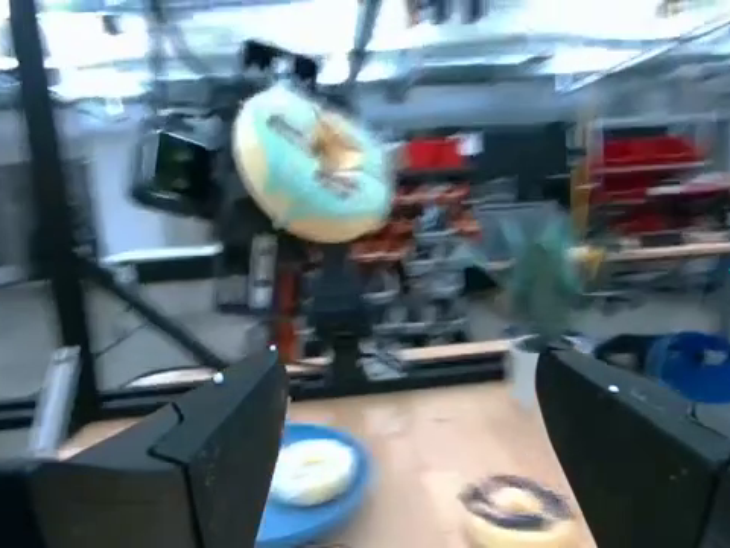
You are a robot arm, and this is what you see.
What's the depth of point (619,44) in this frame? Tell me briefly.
Depth: 4410 millimeters.
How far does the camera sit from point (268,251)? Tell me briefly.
Maybe 298 millimeters.
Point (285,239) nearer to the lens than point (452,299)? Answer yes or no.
Yes
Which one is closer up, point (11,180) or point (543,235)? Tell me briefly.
Point (543,235).
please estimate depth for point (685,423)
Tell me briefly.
It's roughly 68 millimeters from the lens.
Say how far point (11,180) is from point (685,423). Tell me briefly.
About 5238 millimeters apart.
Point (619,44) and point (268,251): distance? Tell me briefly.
That's roughly 5165 millimeters.
